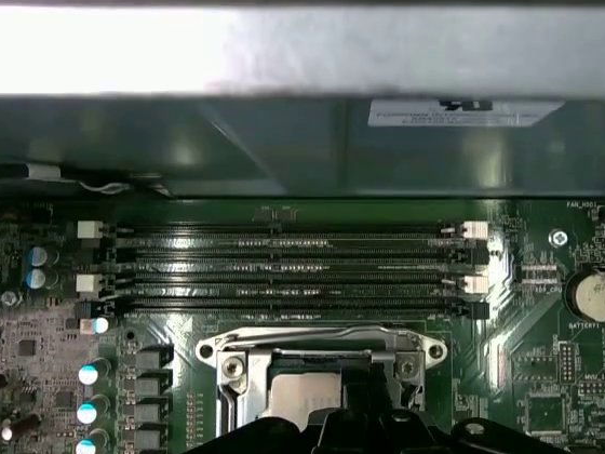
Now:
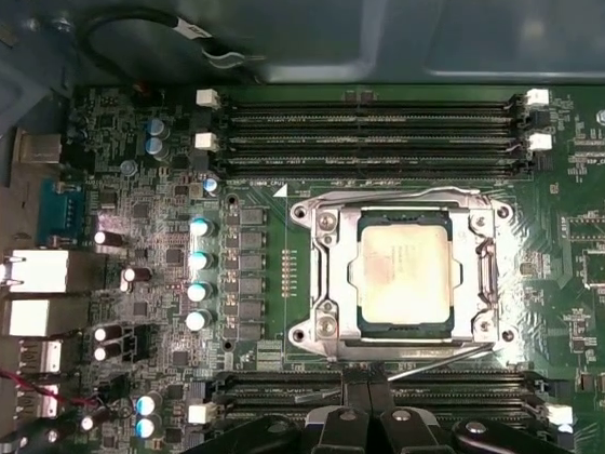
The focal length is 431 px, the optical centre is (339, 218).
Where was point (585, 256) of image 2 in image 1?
[527, 400]
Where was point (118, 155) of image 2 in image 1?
[0, 281]
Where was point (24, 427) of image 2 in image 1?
out of view
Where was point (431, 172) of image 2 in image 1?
[356, 304]
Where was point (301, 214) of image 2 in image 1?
[208, 352]
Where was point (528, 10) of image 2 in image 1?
[449, 169]
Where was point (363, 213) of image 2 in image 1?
[275, 357]
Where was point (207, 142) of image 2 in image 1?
[89, 285]
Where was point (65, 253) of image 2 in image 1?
out of view
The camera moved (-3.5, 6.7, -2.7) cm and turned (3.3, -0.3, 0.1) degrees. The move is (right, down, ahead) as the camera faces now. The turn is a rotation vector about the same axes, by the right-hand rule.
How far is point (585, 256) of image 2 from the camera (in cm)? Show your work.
In image 1: (527, 400)
Lens distortion: small
Corrected for the turn = (527, 400) rotated by (-3.3, 0.3, -0.1) degrees = (535, 430)
Shift in y = 430 − 256 = 174 px
Pixels from centre = 430 − 218 = 212 px
Depth = (focal length × move down − pixels from centre × move ahead) / shift = (431 × 6.7 − 212 × (-2.7)) / 174 = (2887.7 − (-572.4)) / 174 = 3460.1 / 174 = 19.9 cm
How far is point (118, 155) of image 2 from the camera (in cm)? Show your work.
In image 1: (0, 281)
Lens distortion: small
Corrected for the turn = (0, 281) rotated by (-3.3, 0.3, -0.1) degrees = (0, 307)
Shift in y = 307 − 155 = 152 px
Pixels from centre = 307 − 218 = 89 px
Depth = (focal length × move down − pixels from centre × move ahead) / shift = (431 × 6.7 − 89 × (-2.7)) / 152 = (2887.7 − (-240.3)) / 152 = 3128 / 152 = 20.6 cm
